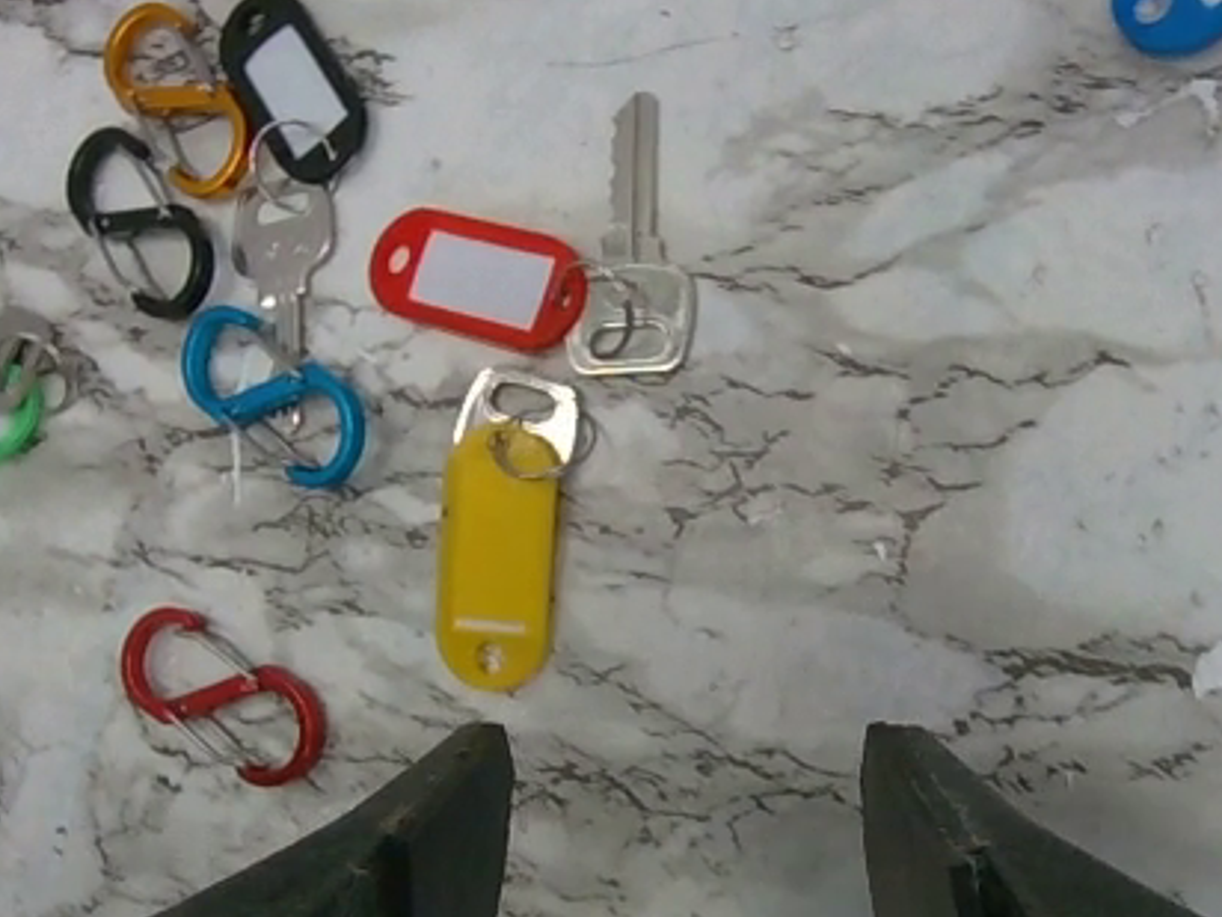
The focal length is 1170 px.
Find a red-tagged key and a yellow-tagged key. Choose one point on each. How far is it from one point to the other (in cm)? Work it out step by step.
Red-tagged key: pixel (473, 277), depth ≈ 22.1 cm
Yellow-tagged key: pixel (505, 470), depth ≈ 21.1 cm
Offset across the image ≈ 3.9 cm
Depth offset = 22.1 - 21.1 = 1.0 cm
Straight-line distance = √(offset across the image² + depth offset²) = √(3.9² + 1.0²) = 4.0 cm
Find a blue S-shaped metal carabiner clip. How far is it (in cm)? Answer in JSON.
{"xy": [235, 411], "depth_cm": 23.5}
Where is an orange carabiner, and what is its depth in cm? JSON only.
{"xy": [155, 99], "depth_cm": 24.6}
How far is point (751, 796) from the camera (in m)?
0.20
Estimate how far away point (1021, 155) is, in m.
0.19
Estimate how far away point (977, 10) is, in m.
0.20
